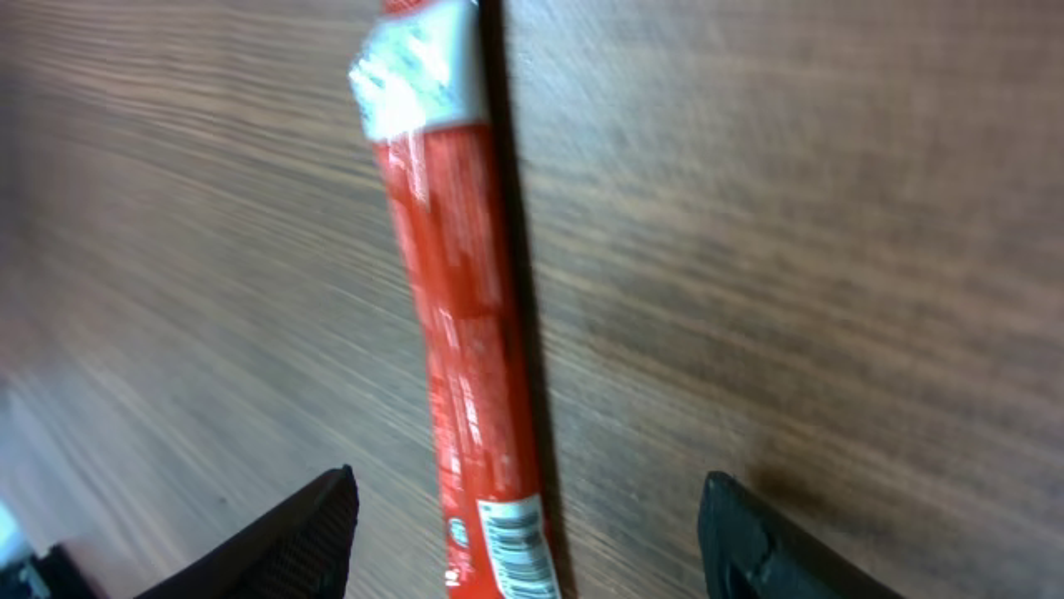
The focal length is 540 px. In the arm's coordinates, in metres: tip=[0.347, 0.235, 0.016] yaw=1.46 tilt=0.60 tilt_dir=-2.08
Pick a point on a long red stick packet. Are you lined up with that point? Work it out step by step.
Long red stick packet: pixel (419, 67)
Spot straight below the gripper: (593, 437)
Error right in the picture ~ -0.036 m
Error up in the picture ~ 0.077 m
Picture right, in the arm's axes = (cos(yaw), sin(yaw)) = (cos(1.46), sin(1.46)) = (0.111, 0.994)
Picture up, in the arm's axes = (-sin(yaw), cos(yaw)) = (-0.994, 0.111)
Move = error right * picture right + error up * picture up = -0.036 * (0.111, 0.994) + 0.077 * (-0.994, 0.111) = (-0.081, -0.027) m
New position = tip + move = (0.347, 0.235) + (-0.081, -0.027) = (0.266, 0.208) m
Distance to move = sqrt((-0.081)**2 + (-0.027)**2) = 0.085 m
Lined up (within 0.02 m)? 0.085 >= 0.02, so no
